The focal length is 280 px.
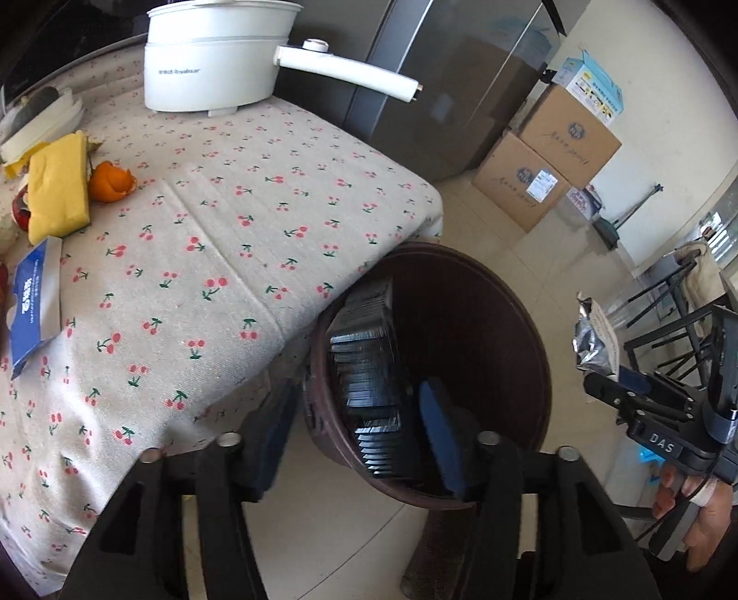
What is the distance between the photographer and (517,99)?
68.8cm

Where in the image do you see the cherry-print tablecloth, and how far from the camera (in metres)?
(222, 240), 0.176 metres

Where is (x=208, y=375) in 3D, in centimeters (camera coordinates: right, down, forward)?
(-8.1, 3.4, 13.2)

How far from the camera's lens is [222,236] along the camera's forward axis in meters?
0.179

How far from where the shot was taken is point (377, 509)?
0.399 meters

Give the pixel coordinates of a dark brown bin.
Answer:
[508, 296]

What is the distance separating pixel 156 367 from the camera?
4.78 inches

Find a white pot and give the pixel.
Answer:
[212,56]

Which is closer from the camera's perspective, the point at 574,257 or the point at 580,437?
the point at 580,437

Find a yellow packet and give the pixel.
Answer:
(58, 189)

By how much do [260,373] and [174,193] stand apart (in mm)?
171

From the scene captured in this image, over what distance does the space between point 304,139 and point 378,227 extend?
168 millimetres

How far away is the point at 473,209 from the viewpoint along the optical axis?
949 millimetres

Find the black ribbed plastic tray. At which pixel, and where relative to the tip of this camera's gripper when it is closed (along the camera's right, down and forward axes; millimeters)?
(369, 365), offset (5, -3, 33)

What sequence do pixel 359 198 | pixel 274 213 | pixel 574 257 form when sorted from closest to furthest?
pixel 274 213
pixel 359 198
pixel 574 257

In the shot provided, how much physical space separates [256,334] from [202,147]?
231 millimetres

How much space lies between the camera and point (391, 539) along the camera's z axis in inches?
14.87

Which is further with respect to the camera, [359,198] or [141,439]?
[359,198]

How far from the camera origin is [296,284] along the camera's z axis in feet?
0.582

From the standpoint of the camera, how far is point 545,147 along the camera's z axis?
0.751 metres

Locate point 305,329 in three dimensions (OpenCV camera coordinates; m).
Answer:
(-0.036, 0.012, 0.182)

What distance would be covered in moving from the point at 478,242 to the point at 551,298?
359mm

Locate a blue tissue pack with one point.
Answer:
(35, 296)
